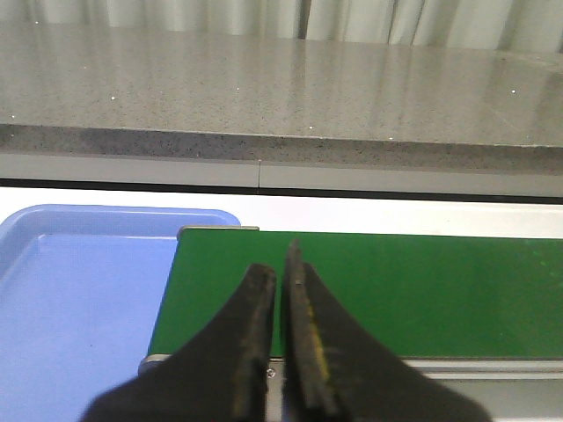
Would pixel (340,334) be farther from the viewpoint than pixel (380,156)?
no

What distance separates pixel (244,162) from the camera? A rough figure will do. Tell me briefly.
60cm from the camera.

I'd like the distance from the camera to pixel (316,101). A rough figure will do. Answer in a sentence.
Its depth is about 70cm.

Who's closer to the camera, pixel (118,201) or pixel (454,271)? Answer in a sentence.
It looks like pixel (454,271) is nearer.

